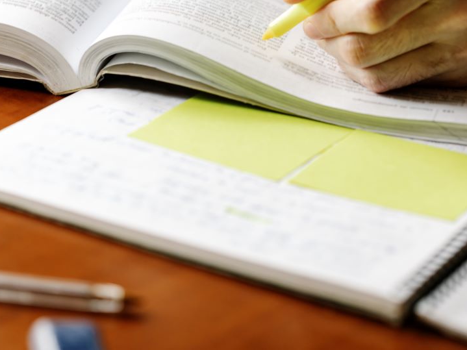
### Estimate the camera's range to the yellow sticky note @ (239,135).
43.9 cm

